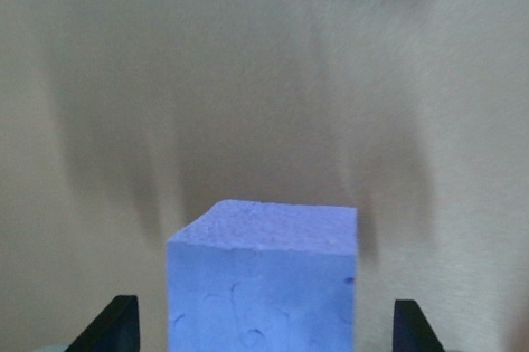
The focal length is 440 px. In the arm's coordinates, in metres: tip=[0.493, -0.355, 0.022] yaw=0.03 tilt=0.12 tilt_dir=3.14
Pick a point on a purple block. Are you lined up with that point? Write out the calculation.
Purple block: pixel (262, 273)
Going straight down, the gripper lands at: (267, 321)
Error right in the image ≈ 0.005 m
Error up in the image ≈ 0.030 m
Image right, in the arm's axes = (cos(yaw), sin(yaw)) = (cos(0.03), sin(0.03)) = (1.000, 0.030)
Image up, in the arm's axes = (-sin(yaw), cos(yaw)) = (-0.030, 1.000)
Move = error right × image right + error up × image up = 0.005 × (1.000, 0.030) + 0.030 × (-0.030, 1.000) = (0.004, 0.030) m
New position = tip + move = (0.493, -0.355) + (0.004, 0.030) = (0.497, -0.325) m
Distance to move = √(0.004² + 0.030²) = 0.030 m
Lined up (within 0.02 m)? 0.030 ≥ 0.02, so no
